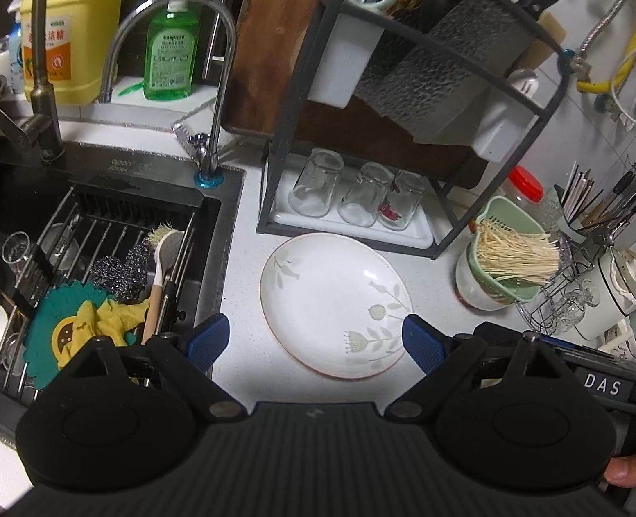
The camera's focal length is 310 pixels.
Input: How far is the surface at column 487, row 103 from the surface at column 288, row 293 in mm? Answer in JSON.
Output: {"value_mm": 326}
Input: Where in the image can you see the floral plate? Answer in JSON.
Output: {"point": [338, 305]}
